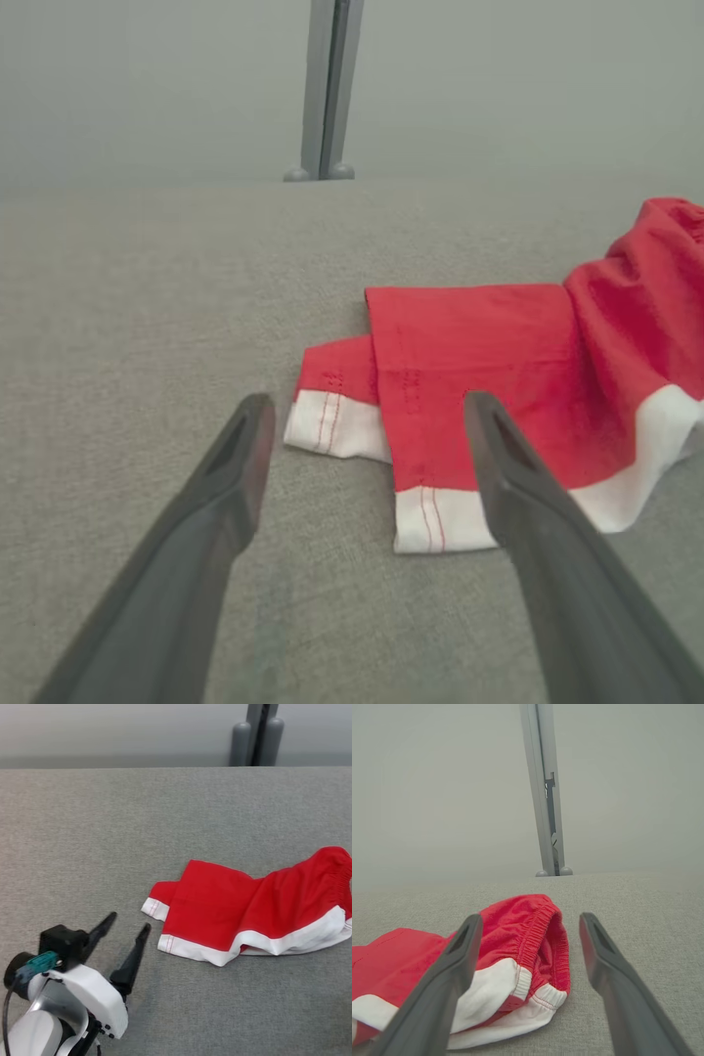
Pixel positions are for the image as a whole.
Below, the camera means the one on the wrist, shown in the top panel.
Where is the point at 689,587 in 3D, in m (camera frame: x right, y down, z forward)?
(0.140, 0.098, 0.184)

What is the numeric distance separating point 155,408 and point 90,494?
1.68 inches

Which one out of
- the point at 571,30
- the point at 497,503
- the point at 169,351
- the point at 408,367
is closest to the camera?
the point at 497,503

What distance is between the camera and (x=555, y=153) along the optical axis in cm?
84.0

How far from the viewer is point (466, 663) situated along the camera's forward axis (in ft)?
0.506

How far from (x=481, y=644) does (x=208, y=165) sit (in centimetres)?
63.6

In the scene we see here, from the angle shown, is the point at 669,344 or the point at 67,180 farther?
the point at 67,180

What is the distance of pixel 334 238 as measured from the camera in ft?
1.054

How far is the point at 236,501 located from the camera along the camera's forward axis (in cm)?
8.0

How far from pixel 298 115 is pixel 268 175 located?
87 millimetres

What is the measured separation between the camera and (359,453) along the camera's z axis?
0.196m

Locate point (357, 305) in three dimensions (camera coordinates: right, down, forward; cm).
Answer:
(0.4, -2.6, 26.9)

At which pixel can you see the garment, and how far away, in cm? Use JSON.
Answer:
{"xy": [585, 344], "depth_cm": 22.2}

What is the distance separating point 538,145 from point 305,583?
851 mm

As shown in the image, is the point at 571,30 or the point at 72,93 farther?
the point at 571,30

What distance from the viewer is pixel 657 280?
8.82 inches

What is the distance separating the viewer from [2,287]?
252 millimetres

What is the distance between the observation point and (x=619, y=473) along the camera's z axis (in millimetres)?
178
